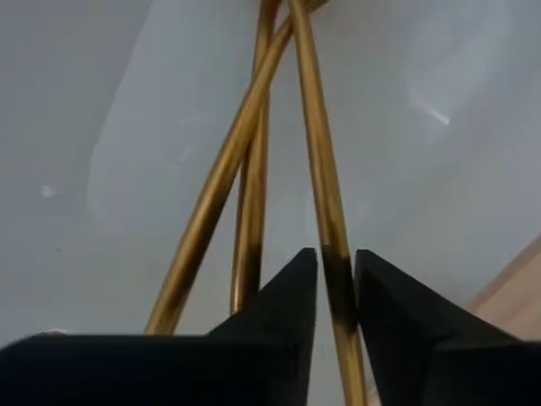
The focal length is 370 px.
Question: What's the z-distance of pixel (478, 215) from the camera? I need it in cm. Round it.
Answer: 13 centimeters

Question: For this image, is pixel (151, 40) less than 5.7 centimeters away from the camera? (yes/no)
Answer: No

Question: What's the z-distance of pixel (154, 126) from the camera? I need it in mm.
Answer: 154 millimeters

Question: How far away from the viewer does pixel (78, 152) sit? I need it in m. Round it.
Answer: 0.17 meters

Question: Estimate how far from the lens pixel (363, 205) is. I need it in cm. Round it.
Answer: 14 centimeters

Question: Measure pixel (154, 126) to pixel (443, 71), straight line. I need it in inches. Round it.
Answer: 4 inches

